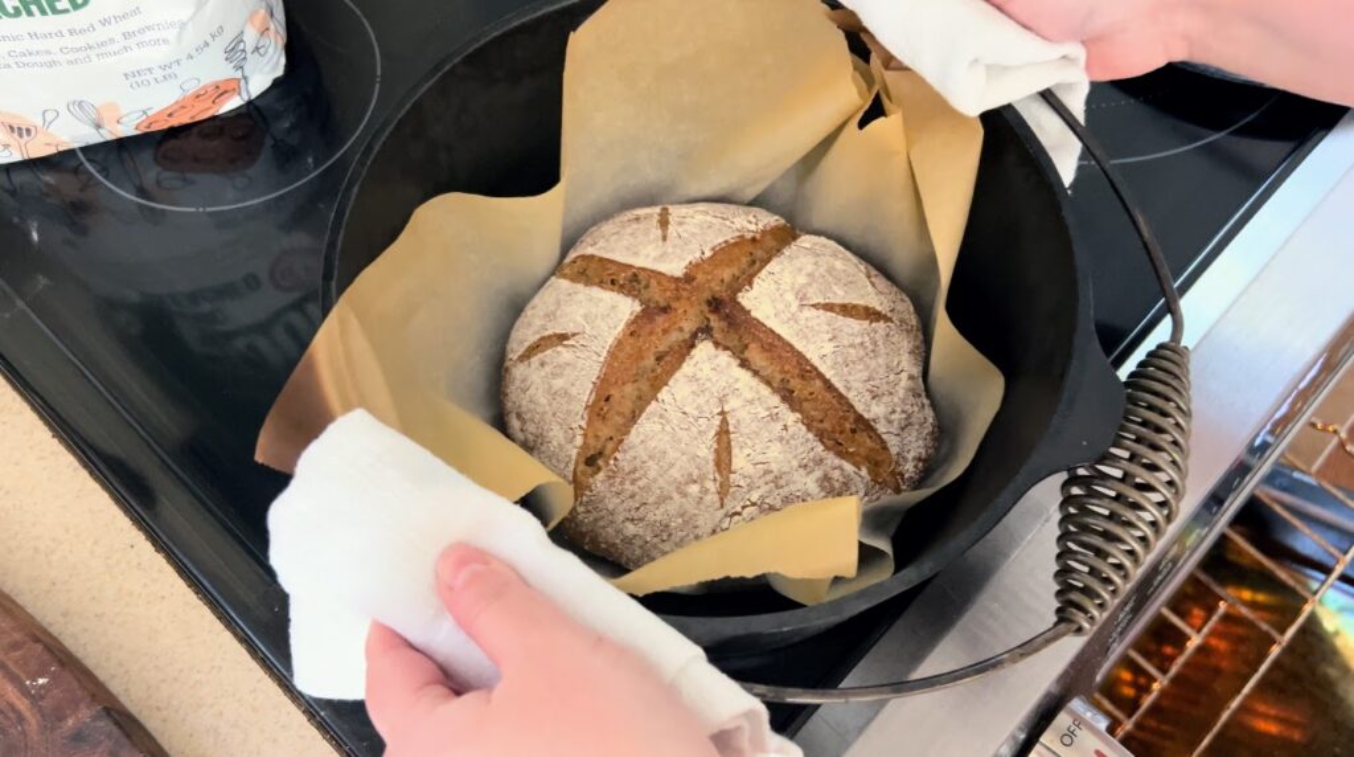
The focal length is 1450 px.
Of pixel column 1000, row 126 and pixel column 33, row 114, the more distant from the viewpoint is pixel column 33, row 114.
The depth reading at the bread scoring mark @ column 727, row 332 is 66.0 cm.
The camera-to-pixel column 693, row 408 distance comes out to 64.3 cm.
